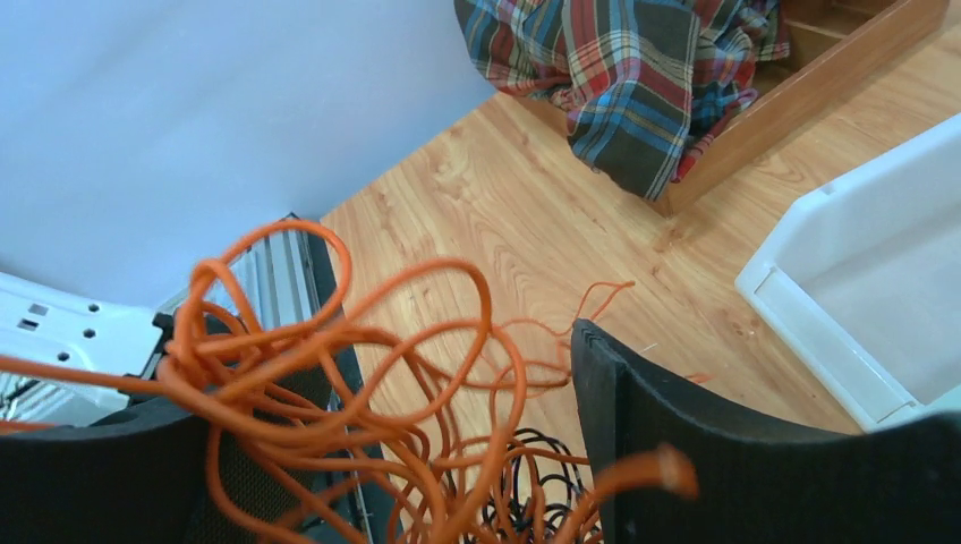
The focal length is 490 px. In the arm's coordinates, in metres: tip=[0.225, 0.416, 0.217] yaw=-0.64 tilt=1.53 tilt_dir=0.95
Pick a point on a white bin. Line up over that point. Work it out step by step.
White bin: pixel (849, 280)
Where the gripper would land: (608, 492)
Gap right in the picture ≈ 0.173 m
Gap up in the picture ≈ 0.106 m
Picture right, in the arm's axes = (cos(yaw), sin(yaw)) = (cos(-0.64), sin(-0.64)) = (0.802, -0.597)
Picture up, in the arm's axes = (-sin(yaw), cos(yaw)) = (0.597, 0.802)
Move = gap right × picture right + gap up × picture up = 0.173 × (0.802, -0.597) + 0.106 × (0.597, 0.802) = (0.202, -0.018) m
Goal = tip + move = (0.225, 0.416) + (0.202, -0.018) = (0.427, 0.398) m
Length of the move = √(0.202² + (-0.018)²) = 0.203 m
Already lined up (within 0.02 m)? 0.203 ≥ 0.02, so no
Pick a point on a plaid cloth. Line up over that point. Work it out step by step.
Plaid cloth: pixel (641, 62)
Where the gripper would land: (608, 492)
Gap right in the picture ≈ 0.089 m
Gap up in the picture ≈ 0.226 m
Picture right, in the arm's axes = (cos(yaw), sin(yaw)) = (cos(-0.64), sin(-0.64)) = (0.802, -0.597)
Picture up, in the arm's axes = (-sin(yaw), cos(yaw)) = (0.597, 0.802)
Move = gap right × picture right + gap up × picture up = 0.089 × (0.802, -0.597) + 0.226 × (0.597, 0.802) = (0.206, 0.128) m
Goal = tip + move = (0.225, 0.416) + (0.206, 0.128) = (0.431, 0.544) m
Length of the move = √(0.206² + 0.128²) = 0.243 m
Already lined up (within 0.02 m)? 0.243 ≥ 0.02, so no
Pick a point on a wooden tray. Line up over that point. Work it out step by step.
Wooden tray: pixel (852, 34)
Where the gripper would land: (608, 492)
Gap right in the picture ≈ 0.238 m
Gap up in the picture ≈ 0.275 m
Picture right, in the arm's axes = (cos(yaw), sin(yaw)) = (cos(-0.64), sin(-0.64)) = (0.802, -0.597)
Picture up, in the arm's axes = (-sin(yaw), cos(yaw)) = (0.597, 0.802)
Move = gap right × picture right + gap up × picture up = 0.238 × (0.802, -0.597) + 0.275 × (0.597, 0.802) = (0.355, 0.078) m
Goal = tip + move = (0.225, 0.416) + (0.355, 0.078) = (0.580, 0.494) m
Length of the move = √(0.355² + 0.078²) = 0.363 m
Already lined up (within 0.02 m)? 0.363 ≥ 0.02, so no
